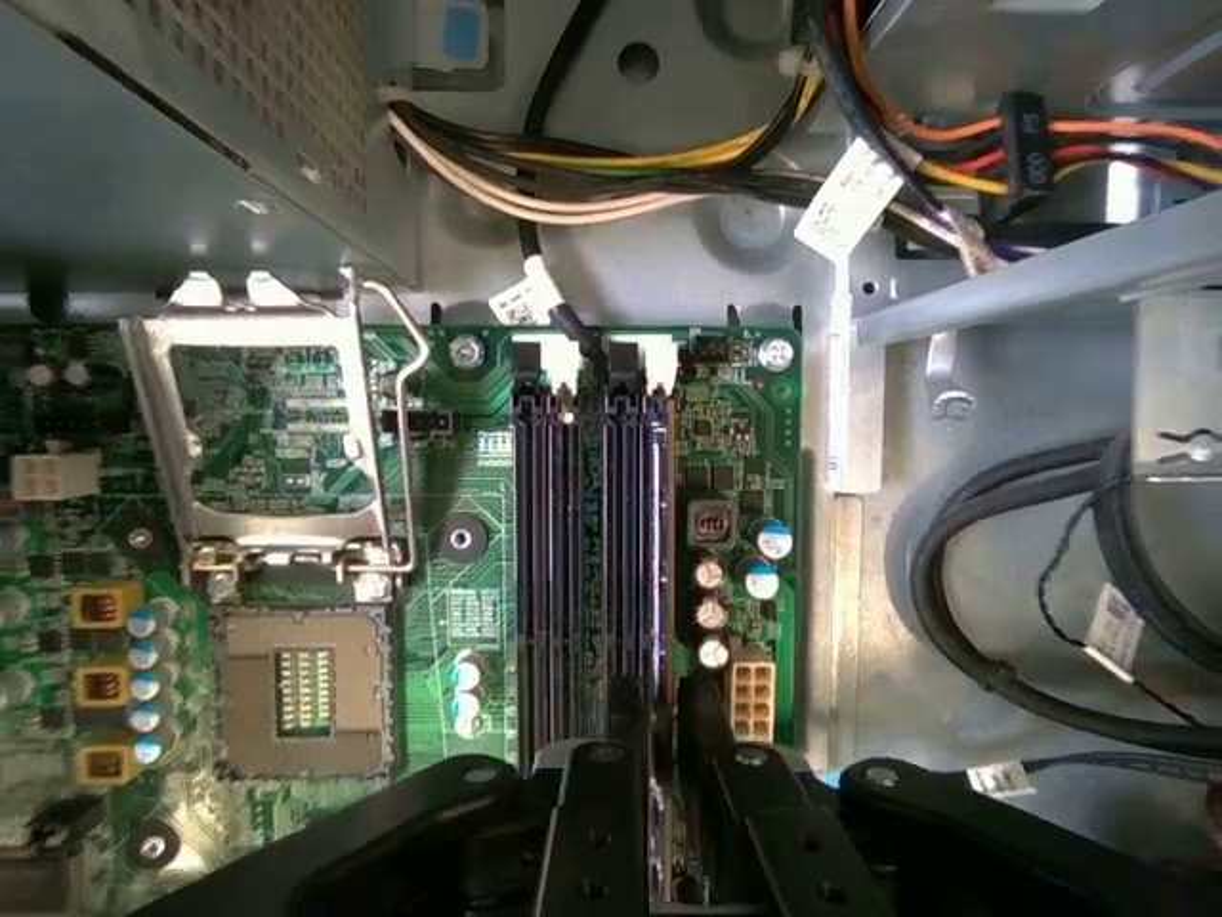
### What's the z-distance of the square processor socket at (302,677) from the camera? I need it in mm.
179 millimeters

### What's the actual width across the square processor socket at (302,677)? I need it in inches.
1.5 inches

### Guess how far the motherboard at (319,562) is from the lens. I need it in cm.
17.3 centimeters

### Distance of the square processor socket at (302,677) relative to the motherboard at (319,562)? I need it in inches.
1.2 inches

